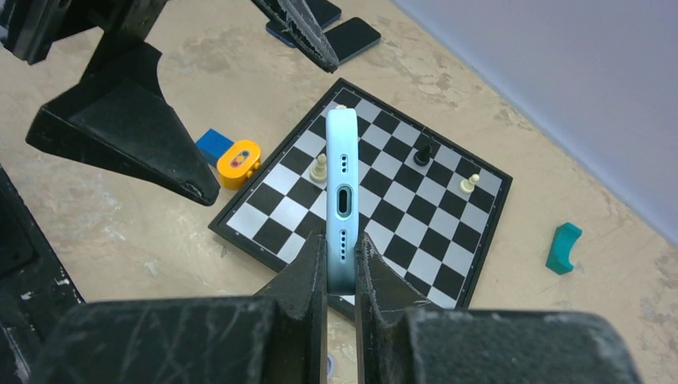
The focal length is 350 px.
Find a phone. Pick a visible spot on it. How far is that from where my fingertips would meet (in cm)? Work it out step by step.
Where the fingertips would meet: at (340, 258), depth ≈ 14.8 cm
Phone: at (342, 215), depth ≈ 12.4 cm
Ahead = object depth - fingertip depth = 12.4 - 14.8 = -2.4 cm
Right of the fingertips ≈ 0.1 cm
Down from the fingertips ≈ -1.9 cm
Distance = sqrt(ahead^2 + right^2 + down^2) = sqrt((-2.4)^2 + 0.1^2 + (-1.9)^2) = 3.1 cm
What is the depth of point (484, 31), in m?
0.642
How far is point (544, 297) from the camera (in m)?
0.473
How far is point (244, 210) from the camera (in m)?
0.422
